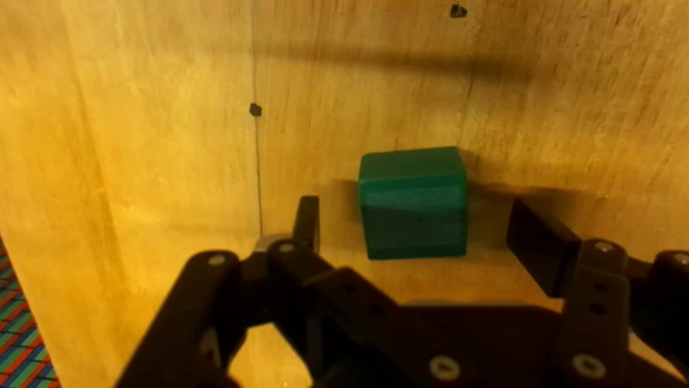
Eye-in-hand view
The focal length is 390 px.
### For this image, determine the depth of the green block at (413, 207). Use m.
0.148 metres

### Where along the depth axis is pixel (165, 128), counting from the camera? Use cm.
18.1 centimetres

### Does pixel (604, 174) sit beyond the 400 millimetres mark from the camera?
no

